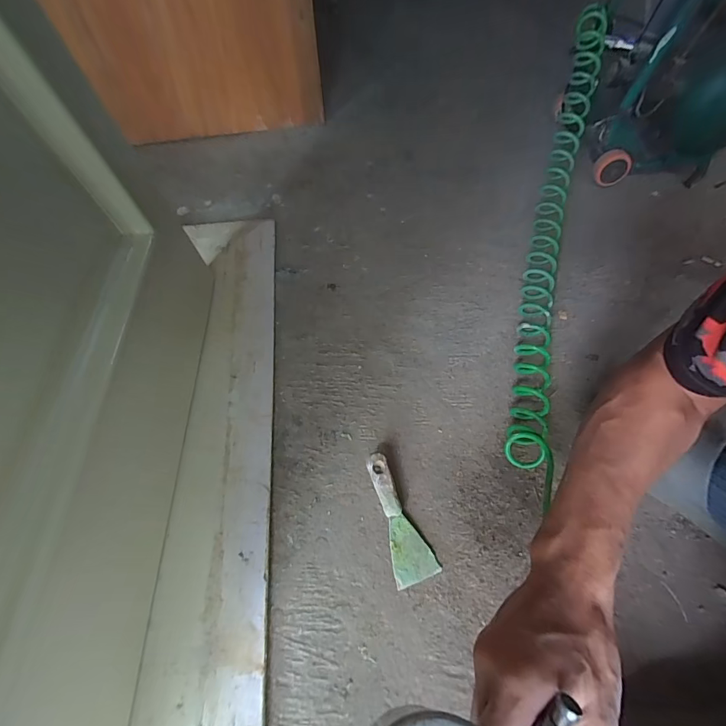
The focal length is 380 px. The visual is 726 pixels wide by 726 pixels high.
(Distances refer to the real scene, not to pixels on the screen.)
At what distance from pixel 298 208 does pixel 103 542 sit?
701mm

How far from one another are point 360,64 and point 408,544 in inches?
55.47

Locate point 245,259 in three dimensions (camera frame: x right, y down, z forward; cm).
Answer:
(-23.1, -20.2, 74.4)

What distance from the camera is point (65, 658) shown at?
39.5 cm

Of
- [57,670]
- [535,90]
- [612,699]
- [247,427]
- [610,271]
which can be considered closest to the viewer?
[612,699]

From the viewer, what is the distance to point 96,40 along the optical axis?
804 millimetres

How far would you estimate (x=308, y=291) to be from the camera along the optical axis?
2.364 feet

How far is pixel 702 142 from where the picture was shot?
0.838 meters

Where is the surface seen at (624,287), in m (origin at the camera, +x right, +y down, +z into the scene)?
(0.507, -0.147, 0.735)

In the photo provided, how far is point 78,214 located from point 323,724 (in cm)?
63.5

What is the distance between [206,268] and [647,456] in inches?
28.21

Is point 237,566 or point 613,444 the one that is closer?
point 613,444

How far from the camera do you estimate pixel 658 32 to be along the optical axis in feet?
2.482

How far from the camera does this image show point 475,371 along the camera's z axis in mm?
631

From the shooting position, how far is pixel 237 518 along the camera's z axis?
49.5cm

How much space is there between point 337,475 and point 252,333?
29.0 cm

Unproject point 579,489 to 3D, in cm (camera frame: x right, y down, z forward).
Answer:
(19.1, 11.2, 33.4)

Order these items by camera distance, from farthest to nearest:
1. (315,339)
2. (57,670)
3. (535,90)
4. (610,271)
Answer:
(535,90)
(610,271)
(315,339)
(57,670)

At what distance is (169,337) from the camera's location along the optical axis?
604mm

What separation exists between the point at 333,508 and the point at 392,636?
158 mm

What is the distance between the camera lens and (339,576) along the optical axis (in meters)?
0.465

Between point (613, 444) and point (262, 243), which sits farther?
point (262, 243)
